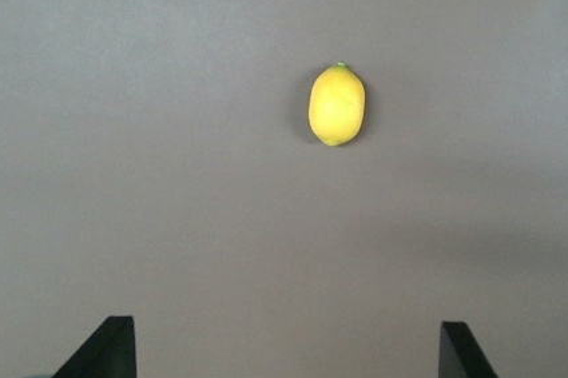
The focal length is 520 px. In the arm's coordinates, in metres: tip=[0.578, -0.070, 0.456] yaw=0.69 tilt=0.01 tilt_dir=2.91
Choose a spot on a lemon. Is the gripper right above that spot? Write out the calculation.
Lemon: pixel (336, 111)
Where the gripper would land: (316, 173)
Offset right in the picture ≈ 0.024 m
Offset up in the picture ≈ 0.073 m
Picture right, in the arm's axes = (cos(yaw), sin(yaw)) = (cos(0.69), sin(0.69)) = (0.771, 0.637)
Picture up, in the arm's axes = (-sin(yaw), cos(yaw)) = (-0.637, 0.771)
Move = offset right · picture right + offset up · picture up = 0.024 · (0.771, 0.637) + 0.073 · (-0.637, 0.771) = (-0.028, 0.072) m
Target = tip + move = (0.578, -0.070) + (-0.028, 0.072) = (0.550, 0.002) m
Distance to move = √((-0.028)² + 0.072²) = 0.077 m
Lined up (within 0.02 m)? 0.077 ≥ 0.02, so no
